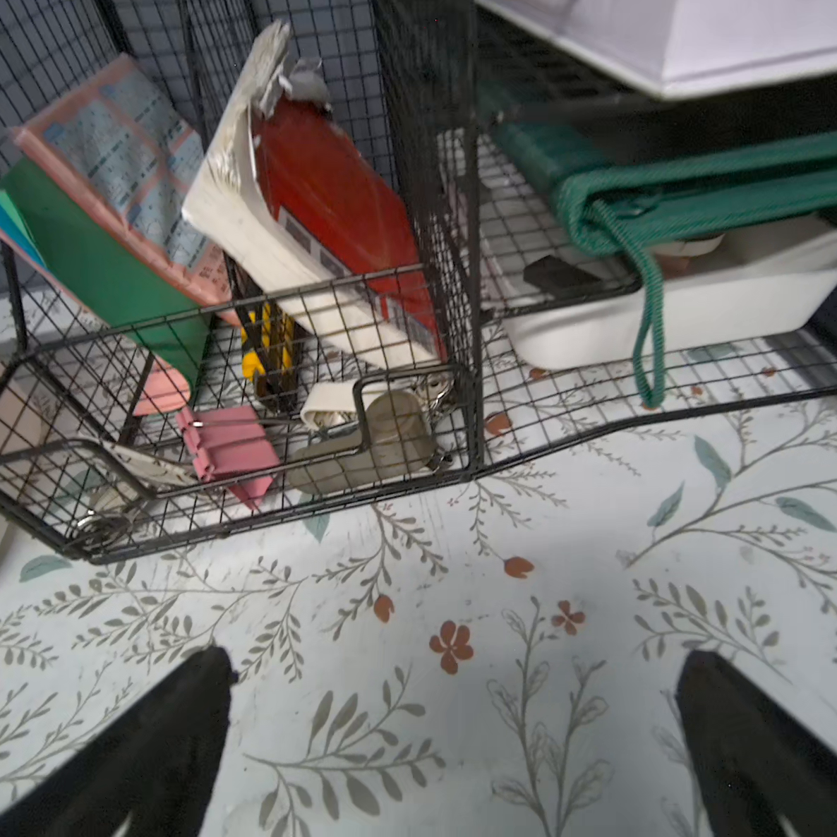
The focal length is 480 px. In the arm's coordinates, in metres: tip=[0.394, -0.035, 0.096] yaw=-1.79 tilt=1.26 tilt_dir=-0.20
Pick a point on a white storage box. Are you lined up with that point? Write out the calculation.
White storage box: pixel (685, 44)
Going straight down, the gripper lands at: (483, 775)
Gap right in the image ≈ 0.062 m
Gap up in the image ≈ 0.116 m
Image right, in the arm's axes = (cos(yaw), sin(yaw)) = (cos(-1.79), sin(-1.79)) = (-0.217, -0.976)
Image up, in the arm's axes = (-sin(yaw), cos(yaw)) = (0.976, -0.217)
Move = gap right × image right + gap up × image up = 0.062 × (-0.217, -0.976) + 0.116 × (0.976, -0.217) = (0.100, -0.086) m
Goal = tip + move = (0.394, -0.035) + (0.100, -0.086) = (0.494, -0.121) m
Length of the move = √(0.100² + (-0.086)²) = 0.132 m
Lined up (within 0.02 m)? 0.132 ≥ 0.02, so no
